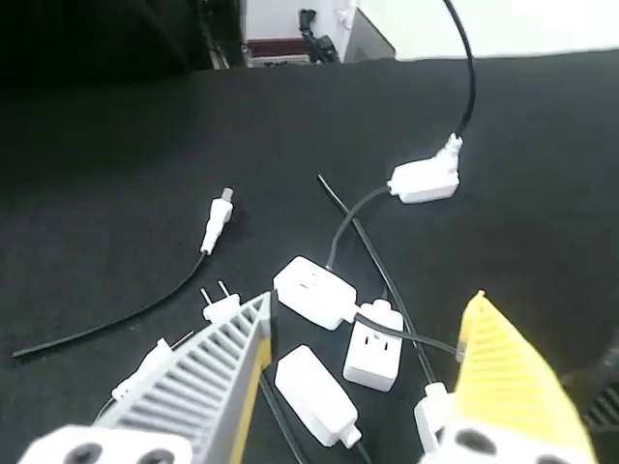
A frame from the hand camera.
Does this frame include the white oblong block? yes
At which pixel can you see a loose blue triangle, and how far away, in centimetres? no loose blue triangle visible
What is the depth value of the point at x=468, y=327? roughly 10.5 cm
